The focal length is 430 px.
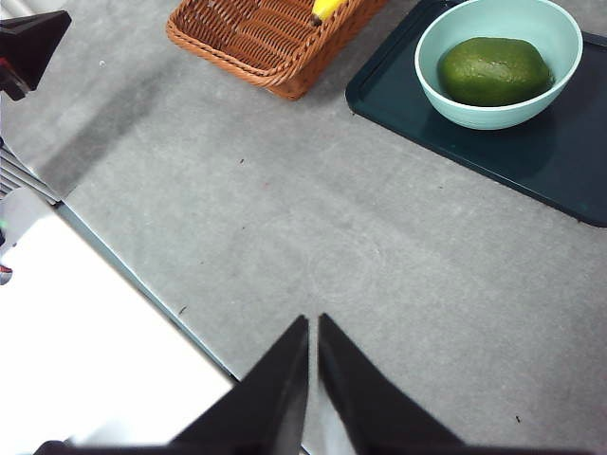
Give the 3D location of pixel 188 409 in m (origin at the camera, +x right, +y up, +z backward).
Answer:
(-0.097, -0.145, -0.339)

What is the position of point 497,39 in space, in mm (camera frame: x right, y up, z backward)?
(146, 147, -337)

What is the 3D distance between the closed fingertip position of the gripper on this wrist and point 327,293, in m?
0.225

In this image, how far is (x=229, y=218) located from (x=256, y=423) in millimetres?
346

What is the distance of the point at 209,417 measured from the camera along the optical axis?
0.073 metres

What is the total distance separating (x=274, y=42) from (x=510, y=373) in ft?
1.317

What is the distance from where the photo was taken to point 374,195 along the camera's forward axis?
0.374 meters

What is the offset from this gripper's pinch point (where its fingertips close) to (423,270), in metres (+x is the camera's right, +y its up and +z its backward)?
(0.087, -0.005, -0.211)

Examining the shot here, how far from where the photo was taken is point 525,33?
0.356 metres

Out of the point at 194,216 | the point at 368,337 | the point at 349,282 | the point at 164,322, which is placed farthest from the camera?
the point at 194,216

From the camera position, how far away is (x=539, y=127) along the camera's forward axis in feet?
1.161

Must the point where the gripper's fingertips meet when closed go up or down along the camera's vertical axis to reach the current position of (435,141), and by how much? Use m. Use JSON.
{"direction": "up", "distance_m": 0.104}

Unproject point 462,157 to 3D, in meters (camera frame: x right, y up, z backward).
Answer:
(0.127, 0.057, -0.359)

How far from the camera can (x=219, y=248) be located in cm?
39.6

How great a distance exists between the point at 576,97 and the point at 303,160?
0.780 ft

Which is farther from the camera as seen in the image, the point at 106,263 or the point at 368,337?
the point at 106,263

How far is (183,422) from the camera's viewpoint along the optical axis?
13.21 inches

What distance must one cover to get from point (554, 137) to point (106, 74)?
0.528 metres

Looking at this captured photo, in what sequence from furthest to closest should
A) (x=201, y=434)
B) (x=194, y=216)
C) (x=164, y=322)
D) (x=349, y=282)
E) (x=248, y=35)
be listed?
(x=248, y=35), (x=194, y=216), (x=164, y=322), (x=349, y=282), (x=201, y=434)

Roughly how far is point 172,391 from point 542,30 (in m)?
0.417

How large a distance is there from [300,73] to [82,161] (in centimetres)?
28.4

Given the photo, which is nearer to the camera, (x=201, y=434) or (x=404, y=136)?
(x=201, y=434)

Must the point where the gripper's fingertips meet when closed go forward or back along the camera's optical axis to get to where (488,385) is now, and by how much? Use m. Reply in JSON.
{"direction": "forward", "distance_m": 0.165}

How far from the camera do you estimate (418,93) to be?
1.332ft

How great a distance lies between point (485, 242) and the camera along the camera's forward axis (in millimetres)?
330

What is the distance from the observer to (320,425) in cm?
30.7

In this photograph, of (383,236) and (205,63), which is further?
(205,63)
